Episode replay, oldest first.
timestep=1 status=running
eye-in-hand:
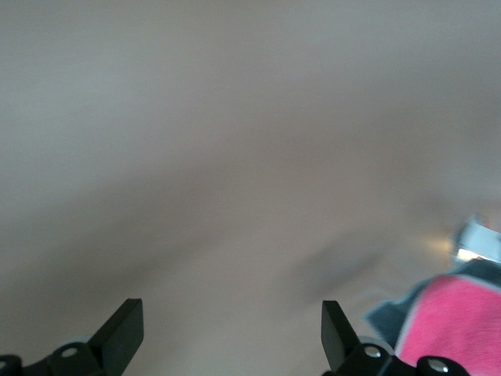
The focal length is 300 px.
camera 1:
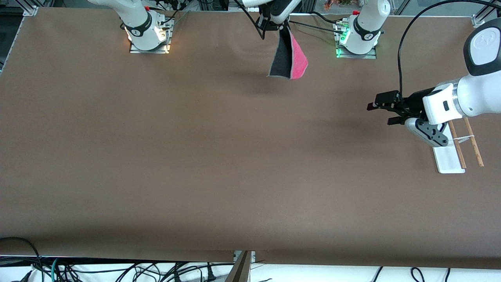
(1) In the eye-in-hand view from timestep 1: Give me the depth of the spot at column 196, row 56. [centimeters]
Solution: 42.5 cm
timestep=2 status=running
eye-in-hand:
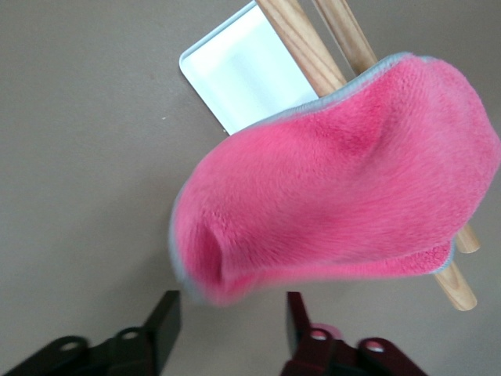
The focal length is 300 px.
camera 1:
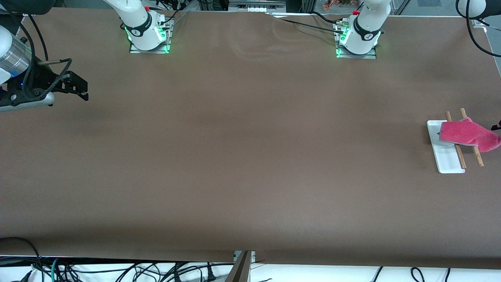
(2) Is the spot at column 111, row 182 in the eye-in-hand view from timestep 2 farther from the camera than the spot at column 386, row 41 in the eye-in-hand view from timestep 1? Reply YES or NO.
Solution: NO
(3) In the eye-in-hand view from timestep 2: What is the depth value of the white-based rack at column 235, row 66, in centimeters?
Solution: 25.1 cm
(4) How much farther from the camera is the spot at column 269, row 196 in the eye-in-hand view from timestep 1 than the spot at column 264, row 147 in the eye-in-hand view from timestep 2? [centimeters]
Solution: 37.9 cm
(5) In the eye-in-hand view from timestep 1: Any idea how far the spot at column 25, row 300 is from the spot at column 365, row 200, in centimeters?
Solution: 59.5 cm
